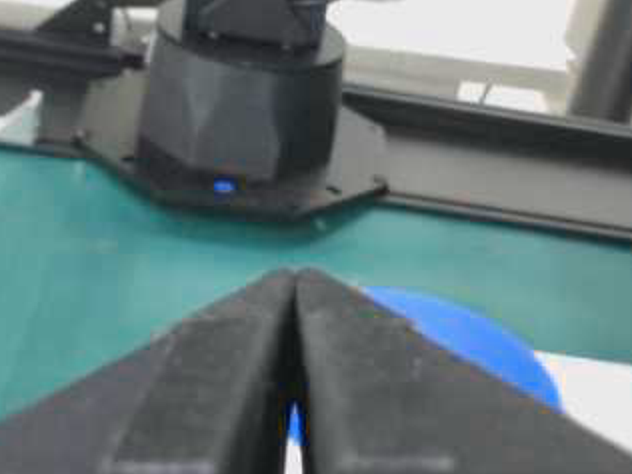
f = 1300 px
Question: Looking at this photo, is the spot at pixel [447, 79] or the spot at pixel [45, 319] farther from where the picture was taken?
Answer: the spot at pixel [447, 79]

Question: I'd like the distance from the camera to the spot at pixel [235, 121].
Answer: 66.7 cm

Question: Which is closer to where the photo was taken from, the spot at pixel [33, 137] or the spot at pixel [55, 275]?
Answer: the spot at pixel [55, 275]

